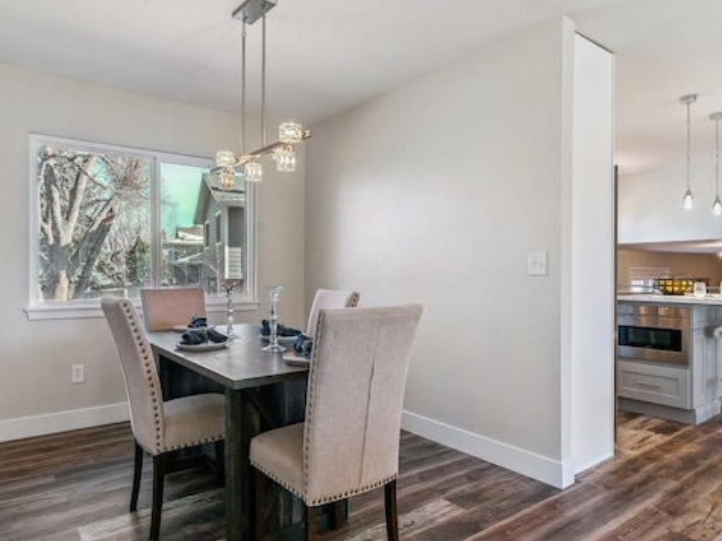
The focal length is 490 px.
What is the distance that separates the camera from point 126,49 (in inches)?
126

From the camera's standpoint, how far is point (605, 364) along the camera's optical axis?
9.69 ft

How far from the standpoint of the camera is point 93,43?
3114mm

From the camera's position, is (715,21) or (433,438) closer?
(715,21)

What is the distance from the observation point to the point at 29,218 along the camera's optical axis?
3567mm

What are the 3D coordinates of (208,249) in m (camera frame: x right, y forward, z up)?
(-1.32, 4.36, 0.18)

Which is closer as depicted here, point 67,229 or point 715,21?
point 715,21

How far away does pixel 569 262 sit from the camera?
2641 millimetres

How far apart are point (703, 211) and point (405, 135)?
416 cm

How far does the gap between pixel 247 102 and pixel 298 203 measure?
3.40ft

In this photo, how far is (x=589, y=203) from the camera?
2.85m

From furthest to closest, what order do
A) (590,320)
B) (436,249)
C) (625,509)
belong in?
(436,249) > (590,320) > (625,509)

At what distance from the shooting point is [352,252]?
4.26 meters

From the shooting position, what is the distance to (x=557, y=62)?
265 centimetres

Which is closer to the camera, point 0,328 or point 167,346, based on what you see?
point 167,346

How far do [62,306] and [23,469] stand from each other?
3.87ft

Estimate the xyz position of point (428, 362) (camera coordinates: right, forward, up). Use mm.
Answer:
(484, 3452, -662)

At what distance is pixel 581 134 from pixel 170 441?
265 cm

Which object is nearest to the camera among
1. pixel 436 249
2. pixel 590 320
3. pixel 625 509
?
pixel 625 509

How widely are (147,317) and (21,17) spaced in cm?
179

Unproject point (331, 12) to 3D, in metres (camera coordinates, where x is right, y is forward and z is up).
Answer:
(-0.15, 2.70, 1.36)

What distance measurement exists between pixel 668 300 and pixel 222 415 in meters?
3.44

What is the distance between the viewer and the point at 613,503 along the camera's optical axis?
2374 millimetres
